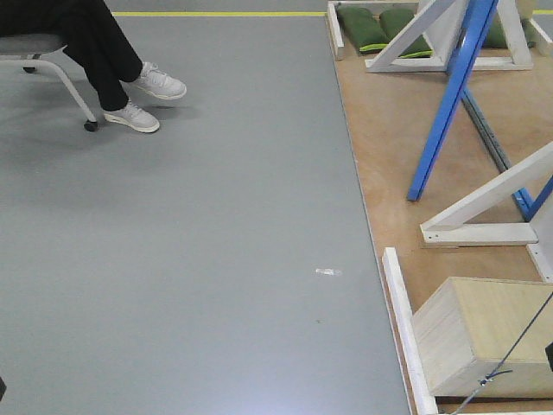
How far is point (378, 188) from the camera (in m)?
1.706
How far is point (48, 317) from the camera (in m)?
1.364
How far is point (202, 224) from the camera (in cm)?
163.4
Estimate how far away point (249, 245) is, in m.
1.564
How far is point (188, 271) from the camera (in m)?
1.494
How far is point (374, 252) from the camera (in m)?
1.527
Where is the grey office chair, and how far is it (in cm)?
(36, 45), 168.2 cm
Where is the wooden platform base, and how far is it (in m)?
(516, 106), 2.052 m
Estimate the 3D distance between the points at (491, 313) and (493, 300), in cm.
4.9
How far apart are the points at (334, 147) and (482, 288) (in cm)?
99.7
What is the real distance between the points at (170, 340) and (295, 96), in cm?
134.8
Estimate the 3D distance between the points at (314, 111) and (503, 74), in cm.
101.9
